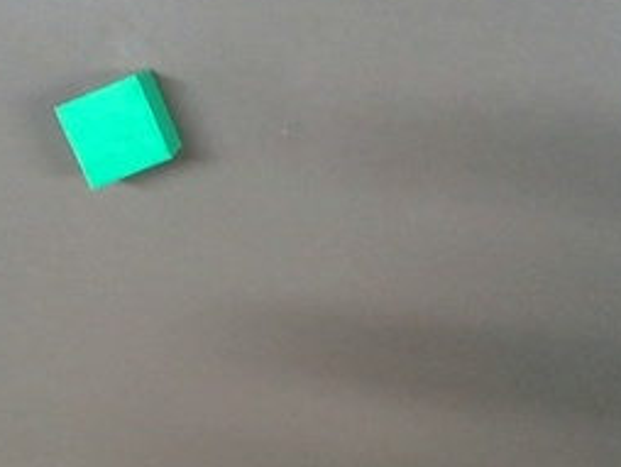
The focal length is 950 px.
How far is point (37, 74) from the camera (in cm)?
38.6
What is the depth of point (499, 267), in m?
0.391
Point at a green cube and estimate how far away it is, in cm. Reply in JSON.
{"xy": [118, 128], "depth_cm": 35.9}
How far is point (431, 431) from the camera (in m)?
0.411
